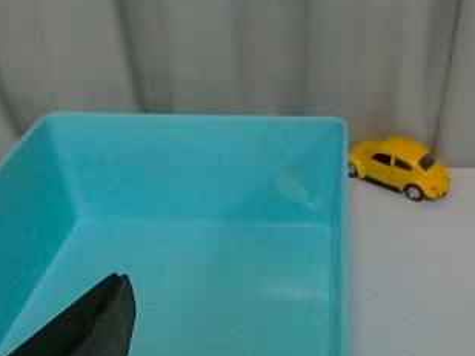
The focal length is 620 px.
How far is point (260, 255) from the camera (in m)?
0.492
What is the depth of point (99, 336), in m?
0.086
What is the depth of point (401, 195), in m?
0.569
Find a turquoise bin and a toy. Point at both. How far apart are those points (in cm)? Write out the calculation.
Turquoise bin: at (219, 210), depth ≈ 52.4 cm
Toy: at (397, 163), depth ≈ 56.1 cm
Difference in the image plane ≈ 16.2 cm
Depth difference = 56.1 - 52.4 = 3.7 cm
Straight-line distance = √(difference in the image plane² + depth difference²) = √(16.2² + 3.7²) = 16.6 cm
